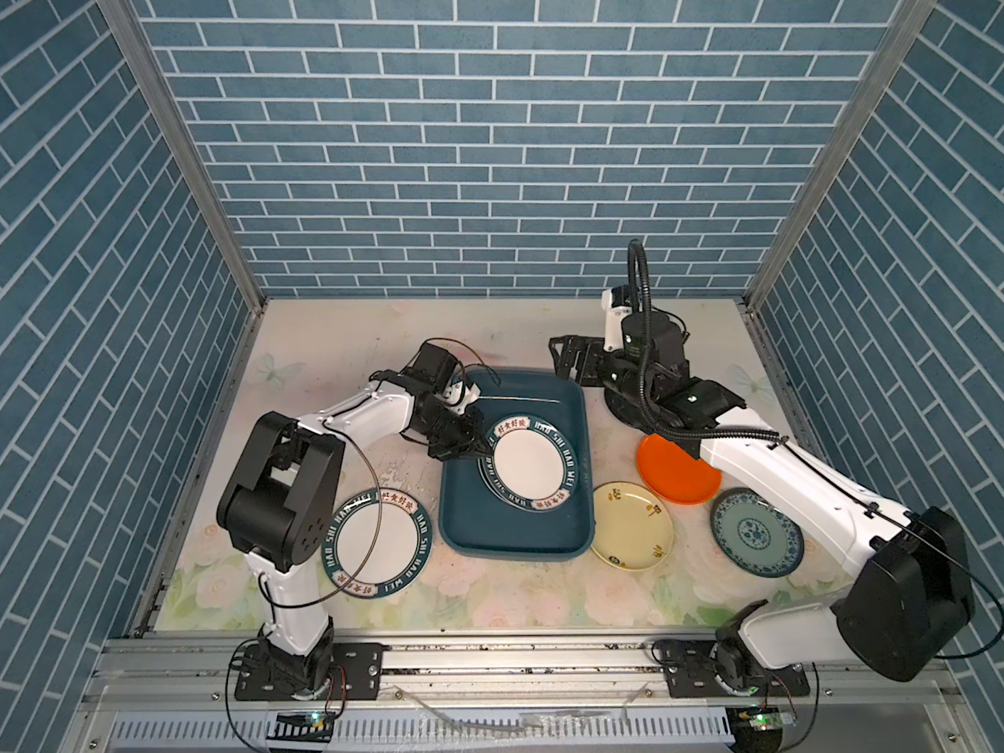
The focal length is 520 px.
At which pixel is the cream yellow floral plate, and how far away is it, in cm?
(635, 528), 89.0 cm
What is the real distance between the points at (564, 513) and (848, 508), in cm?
48.9
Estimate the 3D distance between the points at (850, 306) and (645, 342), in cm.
60.6
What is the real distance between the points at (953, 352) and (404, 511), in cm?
86.8
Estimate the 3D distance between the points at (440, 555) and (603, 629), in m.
0.278
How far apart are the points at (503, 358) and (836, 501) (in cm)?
74.0
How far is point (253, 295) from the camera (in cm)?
125.4
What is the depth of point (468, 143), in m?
0.979
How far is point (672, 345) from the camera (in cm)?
60.6
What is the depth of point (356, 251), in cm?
118.6
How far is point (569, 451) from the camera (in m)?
0.961
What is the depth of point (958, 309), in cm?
73.7
